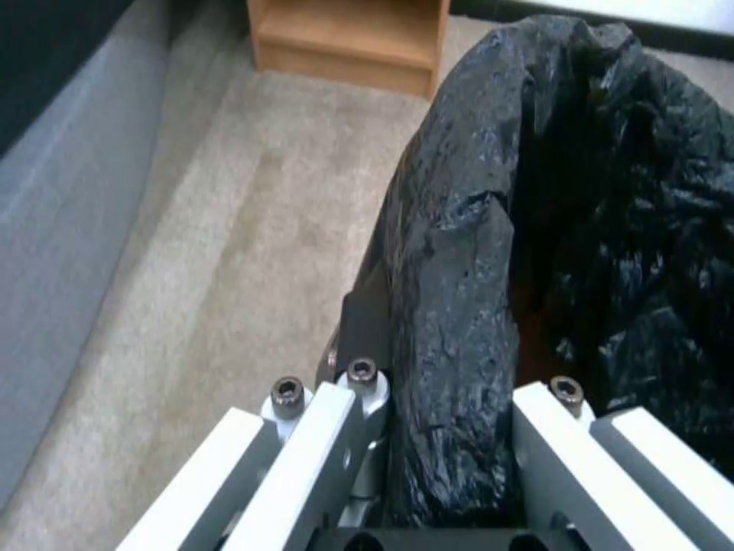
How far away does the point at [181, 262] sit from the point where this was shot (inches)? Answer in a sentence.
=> Measured from the camera, the point at [181, 262] is 22.4in away.
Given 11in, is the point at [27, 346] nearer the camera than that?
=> no
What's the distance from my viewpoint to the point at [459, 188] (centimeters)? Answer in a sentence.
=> The distance from the camera to the point at [459, 188] is 11.0cm.
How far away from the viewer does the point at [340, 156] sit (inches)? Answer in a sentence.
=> From where the picture was taken, the point at [340, 156] is about 27.8in away.
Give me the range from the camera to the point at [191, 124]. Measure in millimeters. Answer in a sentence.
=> From where the picture was taken, the point at [191, 124] is about 721mm away.
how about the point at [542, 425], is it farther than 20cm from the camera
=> no
